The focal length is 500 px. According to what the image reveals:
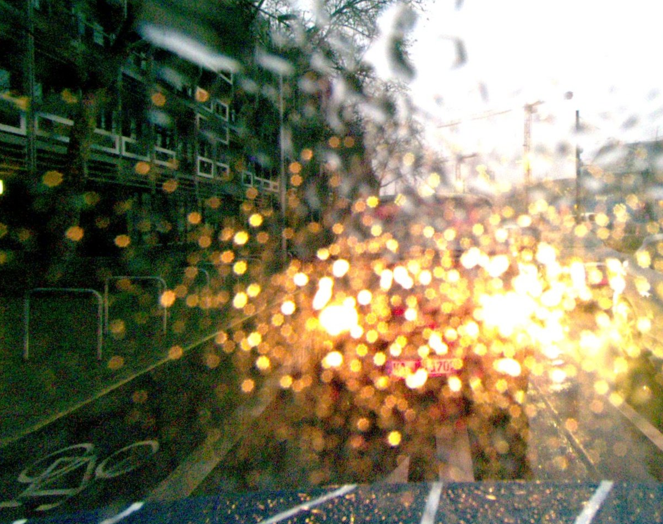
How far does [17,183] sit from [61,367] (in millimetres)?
18634

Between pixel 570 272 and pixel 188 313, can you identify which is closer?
pixel 570 272

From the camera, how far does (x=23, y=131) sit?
59.8ft

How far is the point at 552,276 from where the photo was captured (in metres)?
9.21

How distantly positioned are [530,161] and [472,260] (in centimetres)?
4295

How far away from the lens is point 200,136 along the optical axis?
112 ft

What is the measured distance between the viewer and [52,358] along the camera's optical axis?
7548mm

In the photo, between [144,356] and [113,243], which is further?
[113,243]

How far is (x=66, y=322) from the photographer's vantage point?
10.1 m

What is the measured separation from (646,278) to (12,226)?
2842cm

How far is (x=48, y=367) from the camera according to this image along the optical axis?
7102mm

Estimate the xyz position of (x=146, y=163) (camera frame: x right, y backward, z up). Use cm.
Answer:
(-867, -2735, 502)

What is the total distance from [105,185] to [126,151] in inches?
69.8

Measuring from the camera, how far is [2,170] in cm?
1738

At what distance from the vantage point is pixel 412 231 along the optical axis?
5.58m

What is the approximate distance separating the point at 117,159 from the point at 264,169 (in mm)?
20033

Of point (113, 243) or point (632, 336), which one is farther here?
point (113, 243)

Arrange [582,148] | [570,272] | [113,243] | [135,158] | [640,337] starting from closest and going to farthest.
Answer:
1. [640,337]
2. [570,272]
3. [135,158]
4. [113,243]
5. [582,148]

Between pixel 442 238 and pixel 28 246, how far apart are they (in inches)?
1027

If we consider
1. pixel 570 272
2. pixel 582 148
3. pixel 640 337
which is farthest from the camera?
pixel 582 148

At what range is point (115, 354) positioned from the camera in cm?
770

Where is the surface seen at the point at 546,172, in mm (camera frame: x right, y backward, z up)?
(18543, -39390, 7647)

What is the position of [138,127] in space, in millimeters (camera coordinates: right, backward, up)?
(-8966, -26970, 6715)
